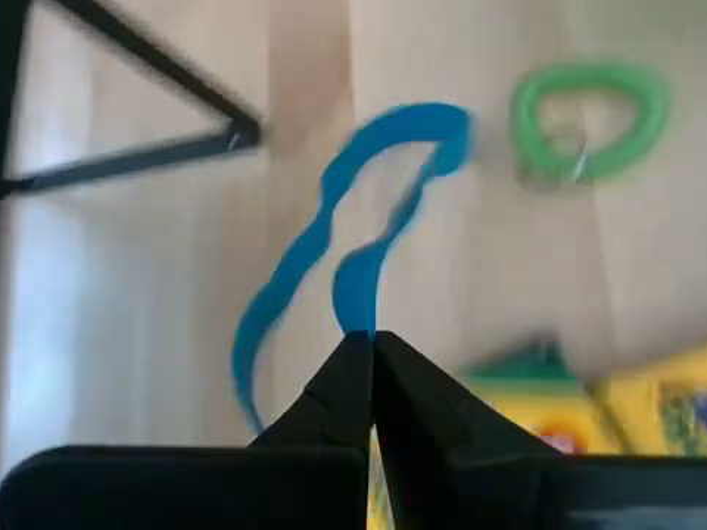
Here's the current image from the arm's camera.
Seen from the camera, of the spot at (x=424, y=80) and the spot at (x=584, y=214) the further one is the spot at (x=424, y=80).
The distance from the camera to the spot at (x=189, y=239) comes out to 25.5 centimeters.
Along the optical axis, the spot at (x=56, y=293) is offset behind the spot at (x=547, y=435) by 12.6 centimeters.
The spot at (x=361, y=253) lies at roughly 21.0 centimeters from the camera.
